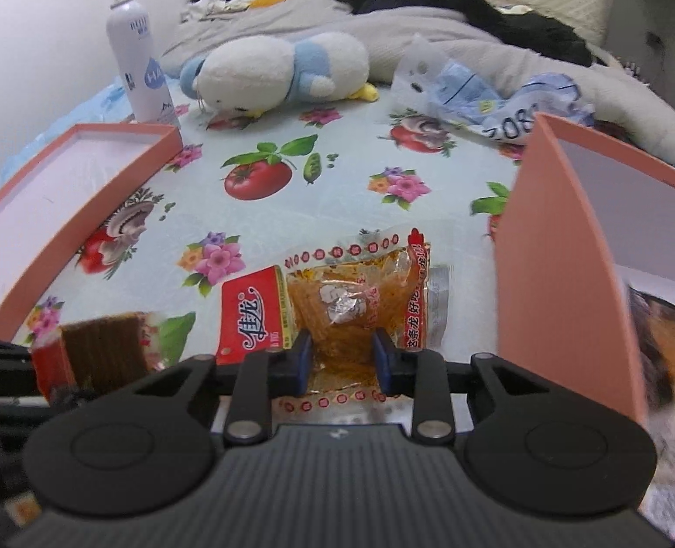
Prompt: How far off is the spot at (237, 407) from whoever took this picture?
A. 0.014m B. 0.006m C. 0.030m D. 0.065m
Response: D

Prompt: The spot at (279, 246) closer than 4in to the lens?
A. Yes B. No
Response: B

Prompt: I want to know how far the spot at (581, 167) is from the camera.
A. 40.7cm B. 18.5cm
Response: B

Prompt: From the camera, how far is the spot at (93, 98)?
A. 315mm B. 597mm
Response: B

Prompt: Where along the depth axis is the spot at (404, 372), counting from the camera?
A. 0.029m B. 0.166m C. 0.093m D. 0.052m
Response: C

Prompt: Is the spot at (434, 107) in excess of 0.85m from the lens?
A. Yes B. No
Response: B

